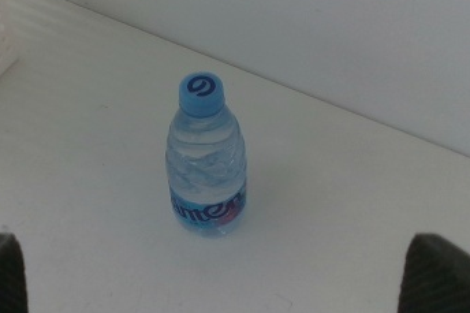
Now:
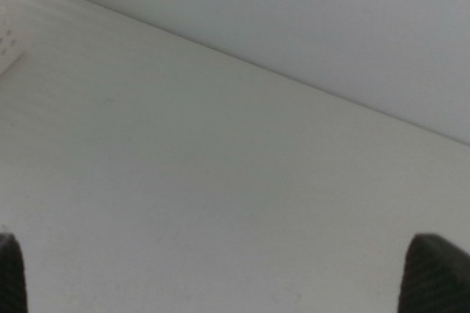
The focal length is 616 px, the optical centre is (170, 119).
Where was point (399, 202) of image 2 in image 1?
[391, 210]
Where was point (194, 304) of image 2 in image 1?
[187, 311]
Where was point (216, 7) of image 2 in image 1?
[211, 15]
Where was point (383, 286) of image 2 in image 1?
[375, 293]
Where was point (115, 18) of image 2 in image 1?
[110, 25]
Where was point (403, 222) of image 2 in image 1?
[395, 229]
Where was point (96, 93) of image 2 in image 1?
[90, 100]
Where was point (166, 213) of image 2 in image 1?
[159, 220]
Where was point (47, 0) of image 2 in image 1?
[42, 7]
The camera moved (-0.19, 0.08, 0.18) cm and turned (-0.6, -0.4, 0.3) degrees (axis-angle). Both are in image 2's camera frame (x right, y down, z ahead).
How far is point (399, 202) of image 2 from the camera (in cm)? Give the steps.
In image 1: (391, 210)
Lens distortion: small
Without the rotation = (391, 210) rotated by (0.6, 0.4, -0.3) degrees = (396, 202)
Shift in x = 396 - 399 = -3 px, too small to triangulate
Depth by eye ≈ 53.7 cm
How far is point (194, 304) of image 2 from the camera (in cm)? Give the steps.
In image 1: (187, 311)
Lens distortion: small
Without the rotation = (187, 311) rotated by (0.6, 0.4, -0.3) degrees = (192, 304)
Shift in x = 192 - 194 = -2 px, too small to triangulate
Depth by eye ≈ 49.0 cm
